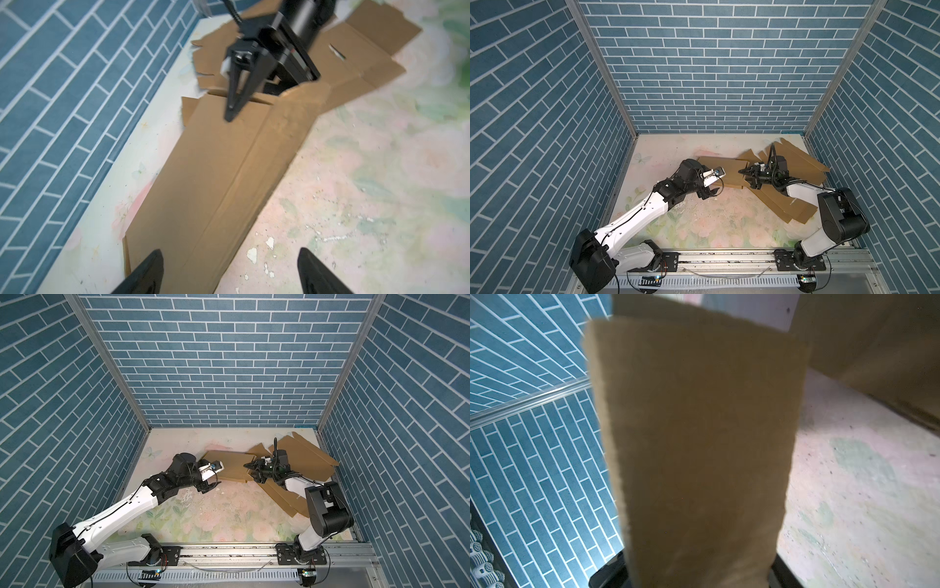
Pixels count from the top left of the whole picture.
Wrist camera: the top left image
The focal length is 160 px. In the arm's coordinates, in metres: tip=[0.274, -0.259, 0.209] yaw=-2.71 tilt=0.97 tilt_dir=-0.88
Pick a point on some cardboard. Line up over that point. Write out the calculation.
Cardboard: pixel (202, 178)
Spot straight below the gripper: (270, 250)
Error right in the picture ≈ -0.057 m
Error up in the picture ≈ 0.076 m
Picture right, in the arm's axes = (cos(yaw), sin(yaw)) = (cos(-2.71), sin(-2.71)) = (-0.908, -0.418)
Picture up, in the arm's axes = (-sin(yaw), cos(yaw)) = (0.418, -0.908)
Move = error right × picture right + error up × picture up = -0.057 × (-0.908, -0.418) + 0.076 × (0.418, -0.908) = (0.084, -0.045) m
Goal = tip + move = (0.274, -0.259) + (0.084, -0.045) = (0.358, -0.304) m
Distance to move = √(0.084² + (-0.045)²) = 0.095 m
Already lined up (within 0.02 m)? 0.095 ≥ 0.02, so no
